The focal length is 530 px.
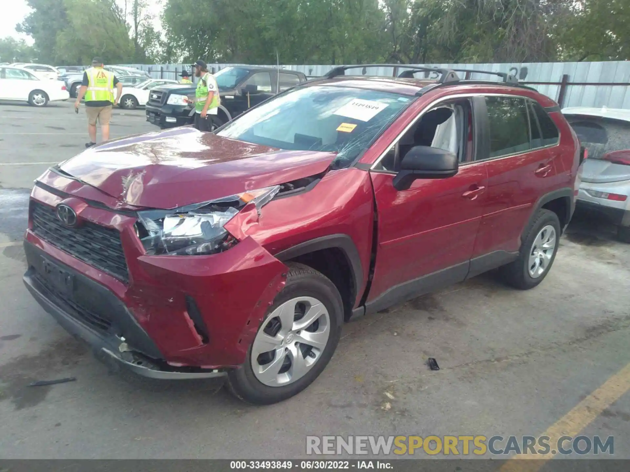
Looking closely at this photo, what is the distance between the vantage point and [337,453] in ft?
9.00

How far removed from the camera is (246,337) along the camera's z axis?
8.74ft

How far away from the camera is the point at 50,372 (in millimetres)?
3176

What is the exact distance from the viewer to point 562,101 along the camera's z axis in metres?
13.0

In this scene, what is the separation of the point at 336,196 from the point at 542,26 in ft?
67.6

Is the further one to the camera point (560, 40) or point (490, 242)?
point (560, 40)

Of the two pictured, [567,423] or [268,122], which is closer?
[567,423]

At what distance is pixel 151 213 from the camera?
255 cm

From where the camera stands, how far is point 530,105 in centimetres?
464

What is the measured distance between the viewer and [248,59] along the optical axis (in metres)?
38.1

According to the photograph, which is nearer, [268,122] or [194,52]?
[268,122]

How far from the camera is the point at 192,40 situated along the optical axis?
3975 centimetres

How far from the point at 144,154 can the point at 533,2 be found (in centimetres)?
2059

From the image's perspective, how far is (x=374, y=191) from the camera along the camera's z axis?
126 inches

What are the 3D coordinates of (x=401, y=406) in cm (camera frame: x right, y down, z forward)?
(52, 102, 312)

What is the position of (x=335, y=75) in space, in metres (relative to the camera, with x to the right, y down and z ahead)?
(0.19, -1.48, 4.82)

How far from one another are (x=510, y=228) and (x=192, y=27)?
39.0 metres

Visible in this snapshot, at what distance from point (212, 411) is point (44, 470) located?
2.81 feet

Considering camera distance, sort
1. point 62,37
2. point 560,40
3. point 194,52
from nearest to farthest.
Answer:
1. point 560,40
2. point 194,52
3. point 62,37

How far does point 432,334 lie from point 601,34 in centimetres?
2028

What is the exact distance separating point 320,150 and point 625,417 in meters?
2.52

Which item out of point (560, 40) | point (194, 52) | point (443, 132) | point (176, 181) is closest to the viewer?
point (176, 181)

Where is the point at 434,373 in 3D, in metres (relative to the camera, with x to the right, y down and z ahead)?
(0.80, 0.92, 3.51)
